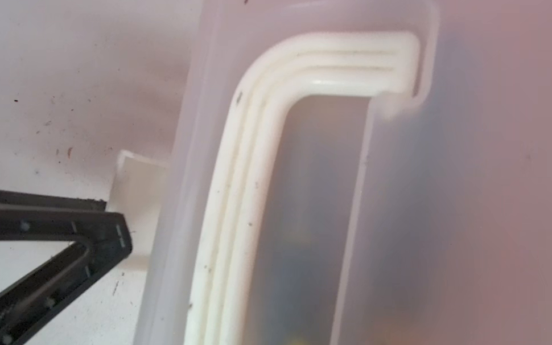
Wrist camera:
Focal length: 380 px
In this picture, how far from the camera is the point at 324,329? From the lens, the point at 324,329 is about 112 mm away.
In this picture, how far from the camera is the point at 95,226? From the lens, the point at 95,226 is about 139 mm away.
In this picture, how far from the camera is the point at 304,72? From the lens, the point at 304,72 is about 117 mm away.
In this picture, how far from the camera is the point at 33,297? From the lens, the point at 33,297 is about 129 mm away.
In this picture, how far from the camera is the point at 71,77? From the lens, the point at 71,77 is about 322 mm away.
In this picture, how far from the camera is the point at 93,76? From the lens, the point at 93,76 is about 315 mm away.
